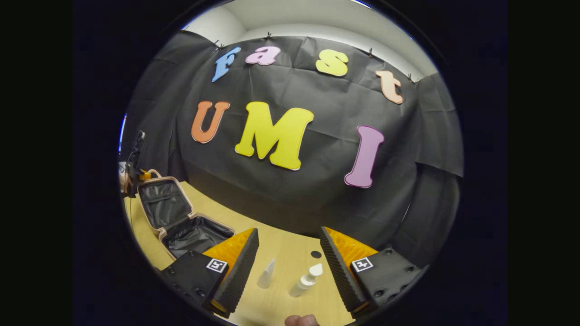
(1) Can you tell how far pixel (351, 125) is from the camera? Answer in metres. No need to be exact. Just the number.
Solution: 0.63
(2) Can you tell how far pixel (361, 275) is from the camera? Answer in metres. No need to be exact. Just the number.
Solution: 0.05
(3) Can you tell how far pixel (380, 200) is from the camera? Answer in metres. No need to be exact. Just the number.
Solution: 0.68
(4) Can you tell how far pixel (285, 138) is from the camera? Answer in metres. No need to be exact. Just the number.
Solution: 0.72
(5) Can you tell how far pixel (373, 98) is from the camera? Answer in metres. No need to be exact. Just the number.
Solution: 0.58
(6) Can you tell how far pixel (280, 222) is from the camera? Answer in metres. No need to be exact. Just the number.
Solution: 0.83
